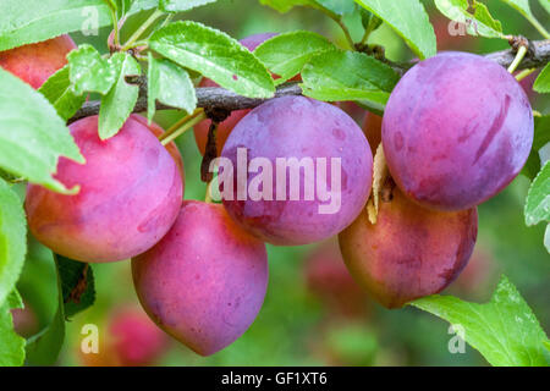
I want to know how far the plum cluster seen at (286, 192) is from the camera. Use m. Round it. -> 0.27 m
In three-dimensional space, how far apart are the plum stem seen at (183, 128) and the plum cluster seen at (286, 192), in m? Round it. -> 0.04 m
Quick one: depth of the small unripe plum seen at (456, 131), in m? Round it. -> 0.26 m
Where along the depth axis is the serrated leaf seen at (214, 58), counting from the camera, in m? Round it. -> 0.26 m
